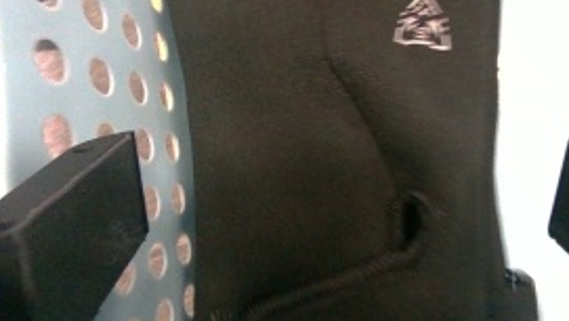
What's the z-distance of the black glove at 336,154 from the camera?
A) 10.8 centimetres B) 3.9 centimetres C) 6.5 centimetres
A) 10.8 centimetres
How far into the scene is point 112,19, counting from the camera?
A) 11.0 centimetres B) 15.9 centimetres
A) 11.0 centimetres
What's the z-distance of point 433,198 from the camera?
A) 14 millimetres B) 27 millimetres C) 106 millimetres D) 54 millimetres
C) 106 millimetres
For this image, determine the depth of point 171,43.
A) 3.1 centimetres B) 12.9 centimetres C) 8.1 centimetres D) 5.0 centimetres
B) 12.9 centimetres
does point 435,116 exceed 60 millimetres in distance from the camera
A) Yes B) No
A) Yes
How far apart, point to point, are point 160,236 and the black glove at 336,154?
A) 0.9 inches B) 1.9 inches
B) 1.9 inches
